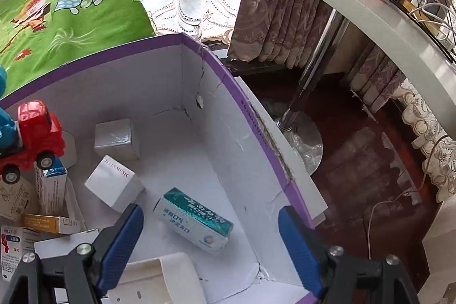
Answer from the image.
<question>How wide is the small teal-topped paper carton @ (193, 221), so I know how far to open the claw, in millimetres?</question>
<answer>Close to 35 mm.</answer>
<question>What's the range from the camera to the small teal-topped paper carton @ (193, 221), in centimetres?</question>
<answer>17.7 cm or so.</answer>
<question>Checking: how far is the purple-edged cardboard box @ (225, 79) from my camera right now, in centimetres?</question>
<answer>Roughly 16.2 cm from the viewpoint.</answer>
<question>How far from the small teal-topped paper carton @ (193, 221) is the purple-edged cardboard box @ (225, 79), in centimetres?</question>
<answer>I get 12.2 cm.</answer>
